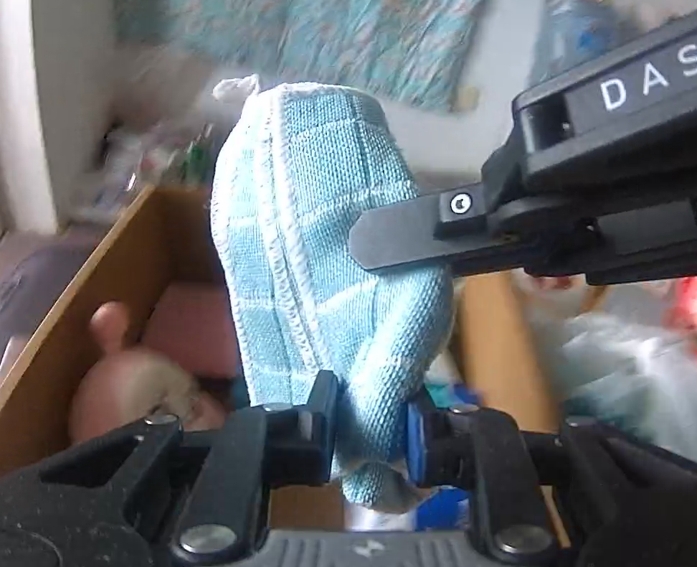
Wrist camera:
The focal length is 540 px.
### How much farther into the scene does the open cardboard box at column 74, row 298 lie than the light blue woven cloth at column 291, row 227 in feet? Number only.
0.5

### distance camera pixel column 224, row 130
Answer in feet. Number only.
6.0

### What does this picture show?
A black gripper holds up a light blue cloth item with white stitching above an open cardboard box containing a pink doll-like head and other items.

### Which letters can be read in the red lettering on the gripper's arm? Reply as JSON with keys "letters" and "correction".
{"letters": "DAS", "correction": "The lettering is white, not red."}

### how about pixel column 463, row 172, is it farther than 4.1 ft from the camera
Reply YES or NO.
YES

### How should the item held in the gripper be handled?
Grip the soft fabric firmly but gently so its stitching doesn't snag.

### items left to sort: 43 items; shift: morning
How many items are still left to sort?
43 items

